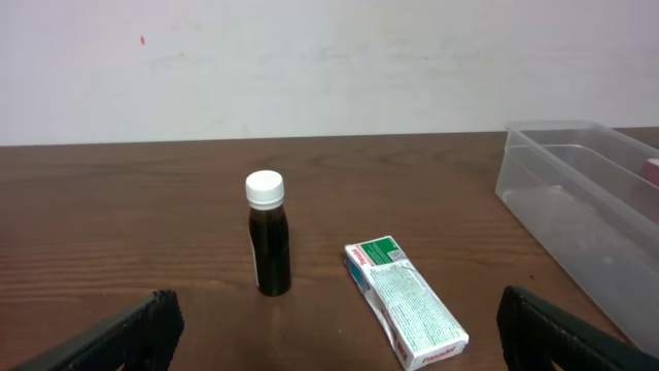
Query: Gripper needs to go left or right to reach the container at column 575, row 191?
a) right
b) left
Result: a
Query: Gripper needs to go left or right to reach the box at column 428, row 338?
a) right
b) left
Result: a
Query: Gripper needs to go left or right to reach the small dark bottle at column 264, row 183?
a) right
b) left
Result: b
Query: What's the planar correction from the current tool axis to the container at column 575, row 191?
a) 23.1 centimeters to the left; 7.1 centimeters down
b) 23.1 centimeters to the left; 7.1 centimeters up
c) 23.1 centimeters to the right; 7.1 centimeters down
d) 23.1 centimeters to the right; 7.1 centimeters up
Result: c
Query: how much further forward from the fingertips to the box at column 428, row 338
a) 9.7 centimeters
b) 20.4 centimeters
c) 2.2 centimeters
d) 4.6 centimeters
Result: a
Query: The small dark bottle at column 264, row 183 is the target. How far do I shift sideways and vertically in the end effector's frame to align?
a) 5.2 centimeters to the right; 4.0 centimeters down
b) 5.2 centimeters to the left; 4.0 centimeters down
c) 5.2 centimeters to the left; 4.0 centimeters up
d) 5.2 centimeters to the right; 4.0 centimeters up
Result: b
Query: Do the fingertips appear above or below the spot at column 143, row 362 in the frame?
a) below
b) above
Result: b
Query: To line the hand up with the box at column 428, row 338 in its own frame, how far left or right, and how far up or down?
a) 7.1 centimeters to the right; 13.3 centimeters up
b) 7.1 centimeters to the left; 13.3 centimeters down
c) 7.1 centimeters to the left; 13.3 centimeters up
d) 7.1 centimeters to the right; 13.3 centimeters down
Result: d
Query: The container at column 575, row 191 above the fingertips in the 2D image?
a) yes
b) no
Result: a
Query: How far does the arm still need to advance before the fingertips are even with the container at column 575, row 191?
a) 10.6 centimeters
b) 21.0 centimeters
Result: b
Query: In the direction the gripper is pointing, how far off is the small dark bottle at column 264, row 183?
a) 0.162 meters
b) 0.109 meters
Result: a
